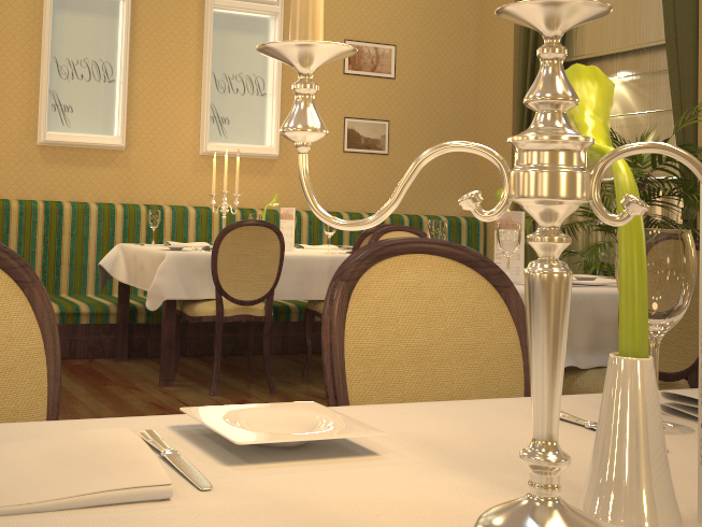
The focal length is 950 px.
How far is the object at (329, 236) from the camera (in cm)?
587.9
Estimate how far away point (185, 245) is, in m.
6.19
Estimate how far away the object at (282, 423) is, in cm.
96.1
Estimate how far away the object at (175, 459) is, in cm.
87.1
